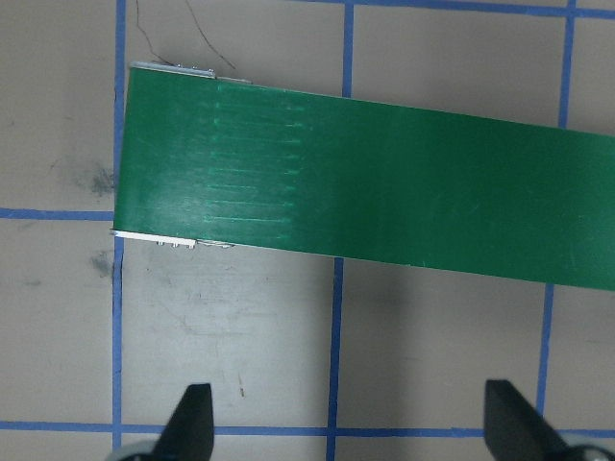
### Between pixel (x=408, y=318) and pixel (x=226, y=167), which is nearer the lens?
Pixel (x=226, y=167)

### does pixel (x=306, y=286) sit closer to the lens than pixel (x=363, y=227) does
(Y/N)
N

### I need the actual distance from pixel (x=306, y=286) to pixel (x=13, y=55), not the on-screen one. Report lengths in centimeters. No need to be exact.
40 cm

### Compute the depth of pixel (x=13, y=55) in camera coordinates. Report lengths in centimeters. No need to be exact.
47 cm

